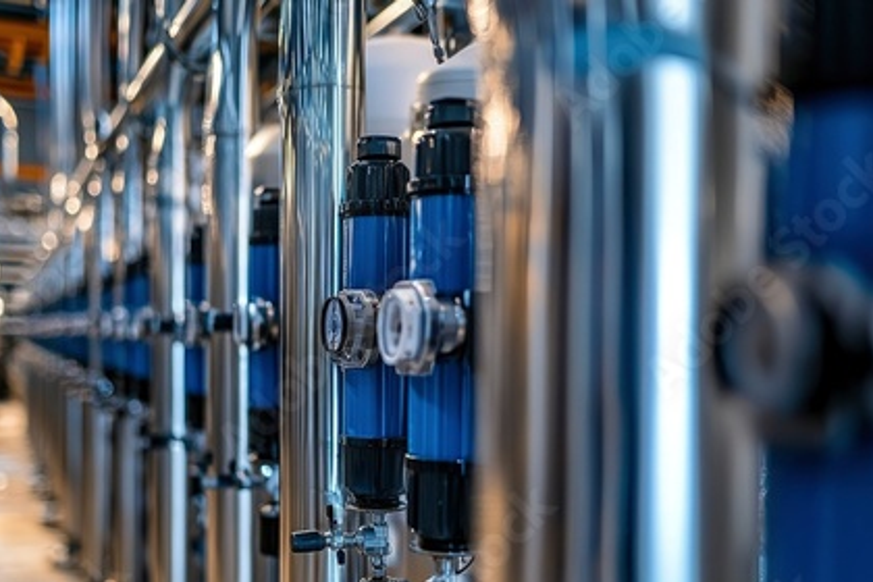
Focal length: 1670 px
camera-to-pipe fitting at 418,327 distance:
211 cm
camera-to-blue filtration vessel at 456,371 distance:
215 cm
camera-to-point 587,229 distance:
183 cm
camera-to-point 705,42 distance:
181 cm
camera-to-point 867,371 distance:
172 cm
